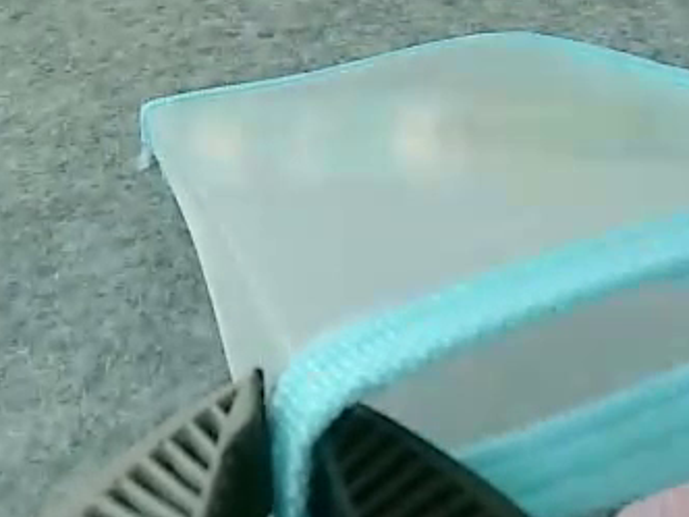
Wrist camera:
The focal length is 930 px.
Could you figure out which of the point at <34, 179> and the point at <183, 387> is farther away?
Answer: The point at <34, 179>
how far is it the point at <34, 179> to the point at <671, 17>
Answer: About 8.8 in
How far is it from the point at <210, 495> over to the point at <411, 335>?
Answer: About 1.2 in
If I'm looking through this camera, how far away is the point at <389, 480>?
Answer: About 4.1 in
Give me the depth of the point at <210, 495>.
Answer: About 4.0 in
Looking at this photo, what's the depth of the point at <671, 17>?
Answer: About 12.7 in
Which lies at the greater depth: the point at <158, 260> or the point at <411, 335>?
Answer: The point at <158, 260>
Based on this photo, what's the distance between the point at <389, 480> and the point at <158, 260>?
Answer: About 7.5 in
